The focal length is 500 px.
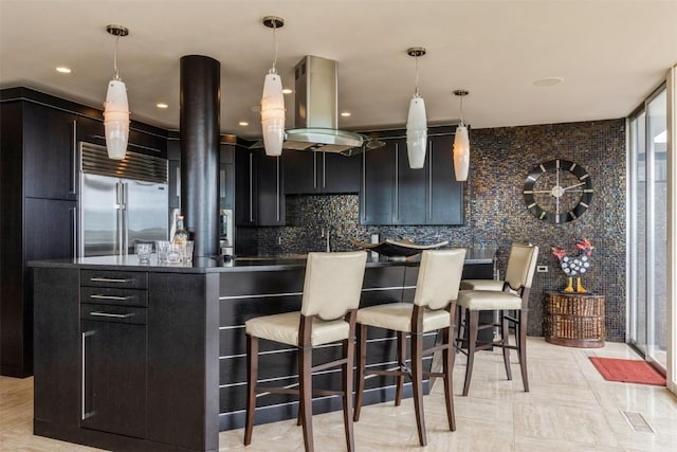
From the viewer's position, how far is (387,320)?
2.92 m

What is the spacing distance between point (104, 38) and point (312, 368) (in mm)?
2498

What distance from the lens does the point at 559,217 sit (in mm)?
5762

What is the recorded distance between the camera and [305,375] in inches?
98.7

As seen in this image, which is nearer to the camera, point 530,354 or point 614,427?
point 614,427

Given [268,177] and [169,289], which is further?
[268,177]

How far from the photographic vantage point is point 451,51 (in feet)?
11.4

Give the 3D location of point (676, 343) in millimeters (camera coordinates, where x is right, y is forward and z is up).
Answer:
(2501, 3688, -869)

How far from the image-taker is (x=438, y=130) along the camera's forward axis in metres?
5.82

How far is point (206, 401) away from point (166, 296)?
1.91 ft

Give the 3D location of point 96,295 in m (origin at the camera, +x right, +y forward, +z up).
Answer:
(-1.36, 2.80, -0.39)

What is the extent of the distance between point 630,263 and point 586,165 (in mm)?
1179

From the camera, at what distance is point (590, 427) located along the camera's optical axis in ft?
10.1

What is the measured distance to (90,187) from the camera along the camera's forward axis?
4770 mm

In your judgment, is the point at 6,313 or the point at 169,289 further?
the point at 6,313

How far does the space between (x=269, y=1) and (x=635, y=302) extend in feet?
16.1

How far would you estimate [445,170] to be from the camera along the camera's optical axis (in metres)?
5.80

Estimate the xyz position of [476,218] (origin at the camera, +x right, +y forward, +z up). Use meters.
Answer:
(1.68, 6.07, 0.09)

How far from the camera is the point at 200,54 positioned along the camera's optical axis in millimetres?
3525

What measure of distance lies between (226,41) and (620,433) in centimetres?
346

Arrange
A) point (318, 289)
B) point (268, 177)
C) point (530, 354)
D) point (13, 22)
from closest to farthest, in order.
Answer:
point (318, 289)
point (13, 22)
point (530, 354)
point (268, 177)

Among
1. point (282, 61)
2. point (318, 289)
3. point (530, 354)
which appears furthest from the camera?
point (530, 354)

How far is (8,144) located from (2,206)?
53 centimetres
